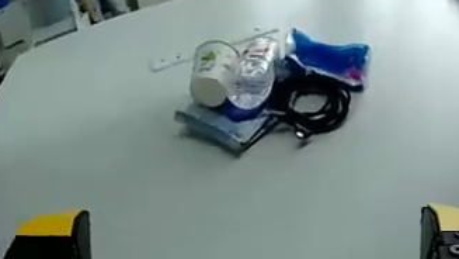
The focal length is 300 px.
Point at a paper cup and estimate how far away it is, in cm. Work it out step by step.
Location: (215, 58)
Endpoints: (201, 103), (221, 40)
Apparent size = sqrt((221 - 201)**2 + (103 - 40)**2) = 66 px
Physical size ~ 9.9 cm
Distance = focal length * physical size / apparent size = 300 * 9.9 / 66 = 45.0 cm
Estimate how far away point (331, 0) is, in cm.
84.8
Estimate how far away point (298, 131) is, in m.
0.350
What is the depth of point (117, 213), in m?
0.278
